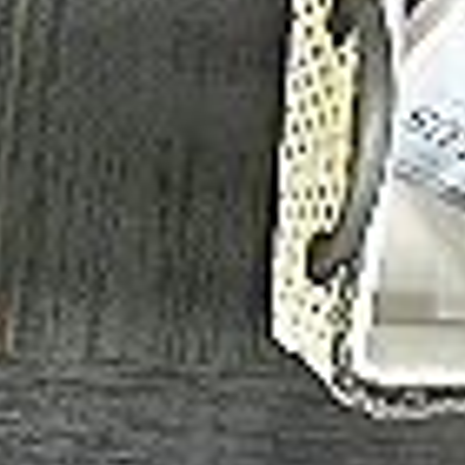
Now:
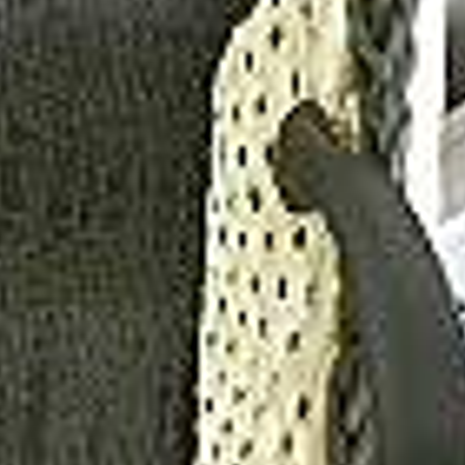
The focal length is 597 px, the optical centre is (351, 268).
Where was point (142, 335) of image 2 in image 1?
[246, 152]
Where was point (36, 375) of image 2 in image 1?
[186, 168]
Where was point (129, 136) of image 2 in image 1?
[242, 29]
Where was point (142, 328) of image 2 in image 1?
[246, 148]
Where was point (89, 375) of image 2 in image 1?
[216, 171]
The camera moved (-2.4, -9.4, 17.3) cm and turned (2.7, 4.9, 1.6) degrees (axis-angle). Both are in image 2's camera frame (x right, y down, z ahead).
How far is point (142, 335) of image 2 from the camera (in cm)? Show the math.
Match in image 1: (246, 152)
Lens distortion: small
Without the rotation = (246, 152) rotated by (-2.7, -4.9, -1.6) degrees = (191, 183)
Disparity in y = 183 − 335 = -152 px
Pixels from centre = 183 − 268 = -85 px
Depth = (focal length × move down − pixels from centre × move ahead) ÷ disparity = (597 × (-9.4) − (-85) × 17.3) ÷ (-152) = (-5611.8 − (-1470.5)) ÷ (-152) = -4141.3 ÷ (-152) = 27.2 cm
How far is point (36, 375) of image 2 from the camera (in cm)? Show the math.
Match in image 1: (186, 168)
Lens distortion: small
Without the rotation = (186, 168) rotated by (-2.7, -4.9, -1.6) degrees = (128, 200)
Disparity in y = 200 − 375 = -175 px
Pixels from centre = 200 − 268 = -68 px
Depth = (focal length × move down − pixels from centre × move ahead) ÷ disparity = (597 × (-9.4) − (-68) × 17.3) ÷ (-175) = (-5611.8 − (-1176.4)) ÷ (-175) = -4435.4 ÷ (-175) = 25.3 cm
